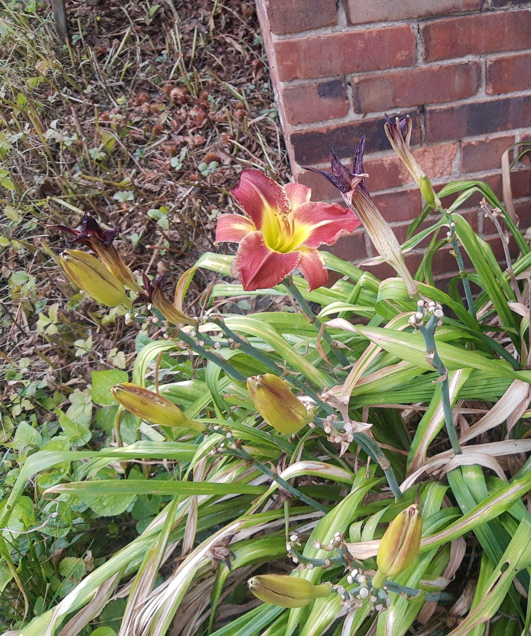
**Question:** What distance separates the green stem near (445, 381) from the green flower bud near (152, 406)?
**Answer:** ~24.3cm.

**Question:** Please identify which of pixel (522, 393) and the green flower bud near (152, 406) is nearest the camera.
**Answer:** The green flower bud near (152, 406).

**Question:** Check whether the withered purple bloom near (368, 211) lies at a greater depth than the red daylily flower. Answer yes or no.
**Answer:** No.

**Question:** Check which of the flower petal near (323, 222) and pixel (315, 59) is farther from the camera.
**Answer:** Pixel (315, 59).

